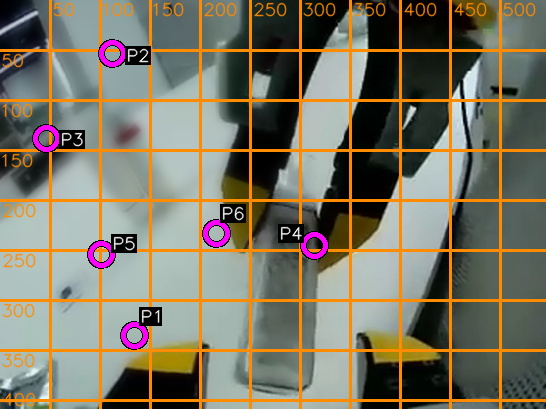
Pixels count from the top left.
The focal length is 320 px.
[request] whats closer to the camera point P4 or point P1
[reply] point P4
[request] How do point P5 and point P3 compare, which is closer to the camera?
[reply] point P5
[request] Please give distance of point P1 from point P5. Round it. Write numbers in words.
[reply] nineteen centimetres
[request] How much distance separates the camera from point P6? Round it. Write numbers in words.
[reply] thirty-seven centimetres
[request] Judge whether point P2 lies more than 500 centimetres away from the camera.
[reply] no
